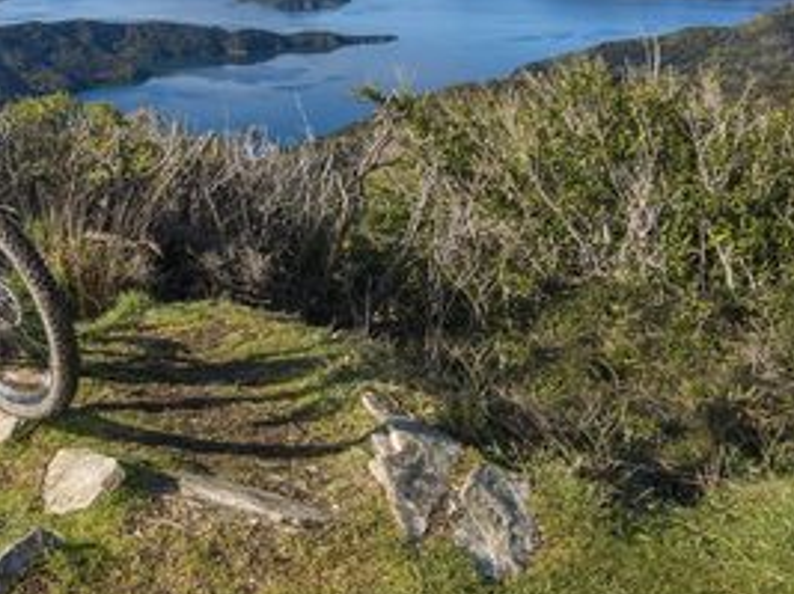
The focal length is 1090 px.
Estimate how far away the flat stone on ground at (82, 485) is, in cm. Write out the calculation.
Opposite edges: (43, 478), (123, 478)
True size ≈ 32.0 cm
Apparent size = 123 − 43 = 80 px
Depth = focal length × true size / apparent size = 1090 × 32.0 / 80 = 436.0 cm
